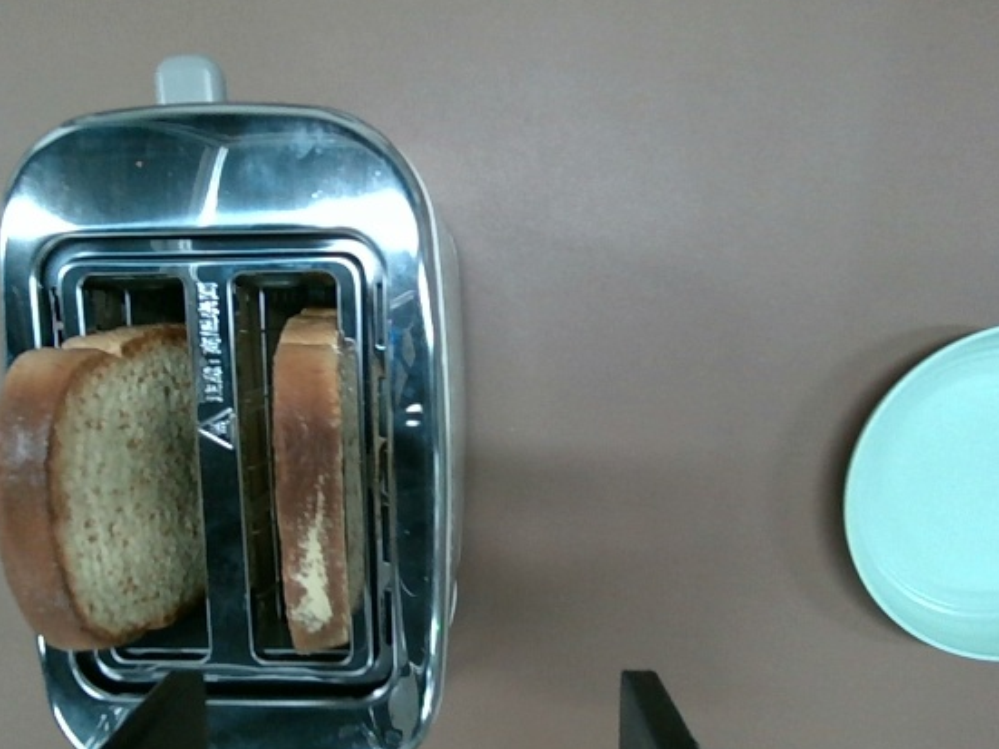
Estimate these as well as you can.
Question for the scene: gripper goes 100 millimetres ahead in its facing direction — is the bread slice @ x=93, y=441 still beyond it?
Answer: no
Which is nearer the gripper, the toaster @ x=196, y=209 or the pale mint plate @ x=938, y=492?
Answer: the toaster
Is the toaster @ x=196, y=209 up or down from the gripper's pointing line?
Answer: up
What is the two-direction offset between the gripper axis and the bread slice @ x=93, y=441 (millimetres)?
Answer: 103 millimetres to the left, 50 millimetres up
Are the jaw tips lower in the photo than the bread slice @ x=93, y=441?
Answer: yes
